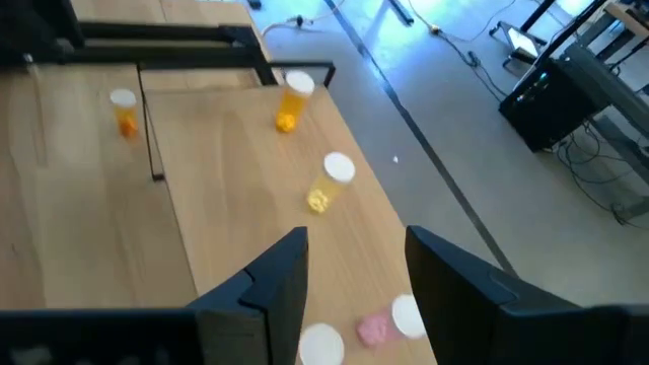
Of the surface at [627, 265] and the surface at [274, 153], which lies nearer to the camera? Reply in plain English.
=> The surface at [274, 153] is nearer the lens.
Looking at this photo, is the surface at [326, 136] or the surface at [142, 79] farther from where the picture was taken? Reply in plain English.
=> I think the surface at [142, 79].
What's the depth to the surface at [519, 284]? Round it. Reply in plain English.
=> Looks like 7 cm.
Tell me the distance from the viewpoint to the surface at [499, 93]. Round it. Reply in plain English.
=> That's 268 cm.
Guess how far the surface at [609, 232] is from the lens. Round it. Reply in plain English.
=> 218 cm or so.
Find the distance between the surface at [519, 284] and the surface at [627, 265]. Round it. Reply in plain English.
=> About 274 cm.
